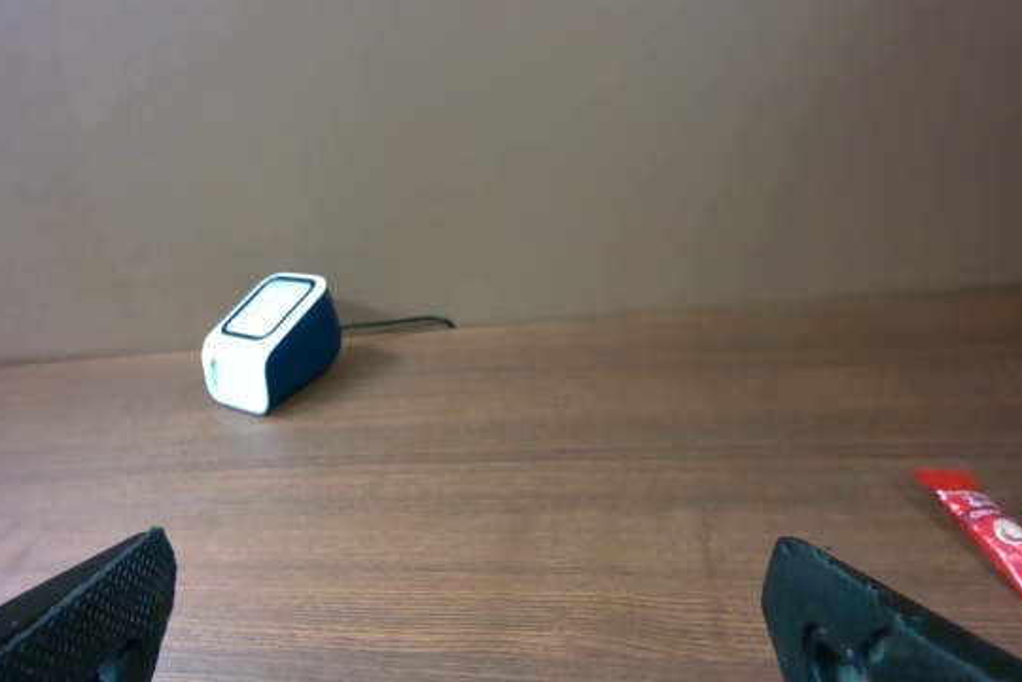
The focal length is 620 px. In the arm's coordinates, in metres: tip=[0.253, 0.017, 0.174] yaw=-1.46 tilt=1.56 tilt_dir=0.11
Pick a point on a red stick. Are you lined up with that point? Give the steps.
Red stick: at (1002, 542)
Going straight down, the gripper lands: below the picture
Gap right in the picture ~ 0.233 m
Gap up in the picture ~ 0.154 m
Picture right, in the arm's axes = (cos(yaw), sin(yaw)) = (cos(-1.46), sin(-1.46)) = (0.111, -0.994)
Picture up, in the arm's axes = (-sin(yaw), cos(yaw)) = (0.994, 0.111)
Move = gap right * picture right + gap up * picture up = 0.233 * (0.111, -0.994) + 0.154 * (0.994, 0.111) = (0.179, -0.215) m
Target = tip + move = (0.253, 0.017) + (0.179, -0.215) = (0.432, -0.198) m
Distance to move = sqrt(0.179**2 + (-0.215)**2) = 0.280 m
Lined up (within 0.02 m)? 0.280 >= 0.02, so no
